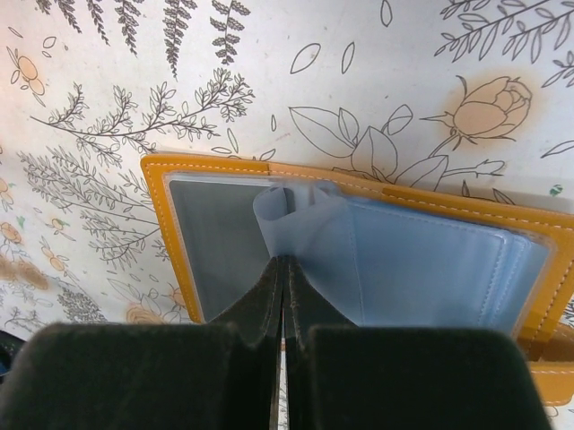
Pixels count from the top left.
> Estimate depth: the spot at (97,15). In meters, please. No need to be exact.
0.13 meters
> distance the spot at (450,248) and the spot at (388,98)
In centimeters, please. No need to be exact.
5 centimeters
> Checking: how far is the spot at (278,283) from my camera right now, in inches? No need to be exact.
4 inches
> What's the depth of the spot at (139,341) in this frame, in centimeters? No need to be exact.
3 centimeters
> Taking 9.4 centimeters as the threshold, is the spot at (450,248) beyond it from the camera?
yes
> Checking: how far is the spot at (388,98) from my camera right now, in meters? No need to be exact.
0.11 meters
